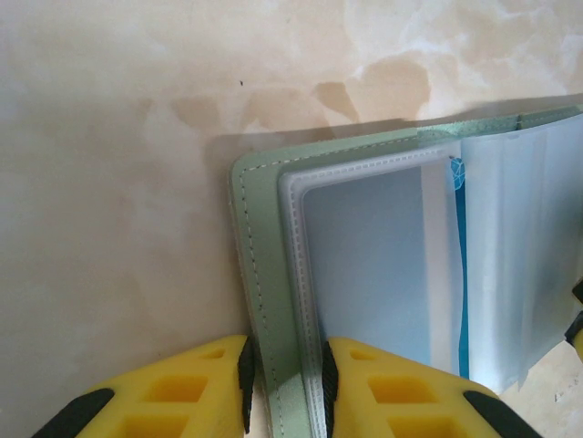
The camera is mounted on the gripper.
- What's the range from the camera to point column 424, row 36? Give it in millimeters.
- 104 mm
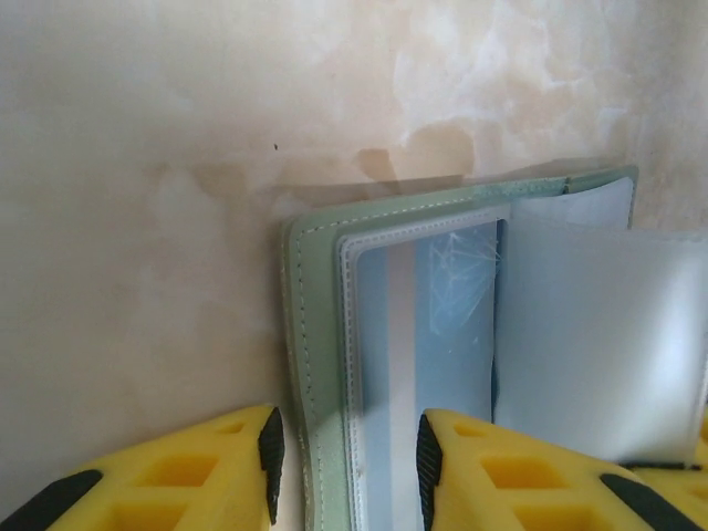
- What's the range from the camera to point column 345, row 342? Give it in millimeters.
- 106 mm
